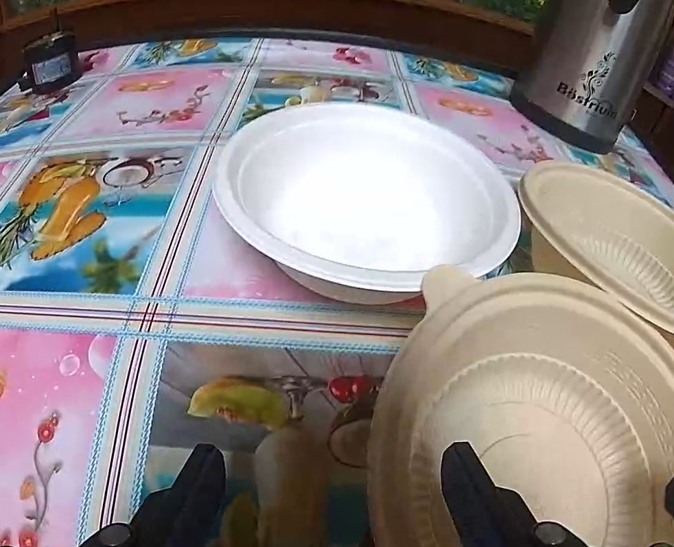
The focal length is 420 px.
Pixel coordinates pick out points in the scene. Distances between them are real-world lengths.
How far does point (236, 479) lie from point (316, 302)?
0.081 m

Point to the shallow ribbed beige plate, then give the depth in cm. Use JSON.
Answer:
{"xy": [544, 439], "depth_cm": 14.6}

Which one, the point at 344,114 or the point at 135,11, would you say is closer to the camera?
the point at 344,114

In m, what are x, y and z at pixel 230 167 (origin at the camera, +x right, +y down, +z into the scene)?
(-0.043, -0.044, 0.167)

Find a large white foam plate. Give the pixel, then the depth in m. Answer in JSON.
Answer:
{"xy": [367, 200], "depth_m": 0.210}

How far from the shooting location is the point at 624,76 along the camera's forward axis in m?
0.294

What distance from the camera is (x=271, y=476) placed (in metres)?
0.127

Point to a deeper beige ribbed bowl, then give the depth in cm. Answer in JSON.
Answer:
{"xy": [628, 247], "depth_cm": 22.7}

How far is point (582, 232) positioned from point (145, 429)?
10.12 inches

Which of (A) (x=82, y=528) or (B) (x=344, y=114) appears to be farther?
(B) (x=344, y=114)

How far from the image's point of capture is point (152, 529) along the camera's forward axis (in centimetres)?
6.8

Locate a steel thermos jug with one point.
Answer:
(606,8)

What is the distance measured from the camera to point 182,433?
0.133 m

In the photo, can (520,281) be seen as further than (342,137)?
No

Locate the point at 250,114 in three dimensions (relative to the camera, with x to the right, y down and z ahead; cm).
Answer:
(-6.2, -11.8, 29.2)

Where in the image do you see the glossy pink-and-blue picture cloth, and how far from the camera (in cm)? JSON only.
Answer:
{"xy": [8, 410], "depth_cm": 12.5}

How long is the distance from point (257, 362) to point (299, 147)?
10.6cm

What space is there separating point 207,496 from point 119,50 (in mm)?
493

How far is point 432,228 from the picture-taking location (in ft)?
0.640

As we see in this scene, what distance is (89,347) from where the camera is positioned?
151 mm

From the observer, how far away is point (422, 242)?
7.67 inches

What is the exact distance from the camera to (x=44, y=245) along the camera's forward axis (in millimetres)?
186
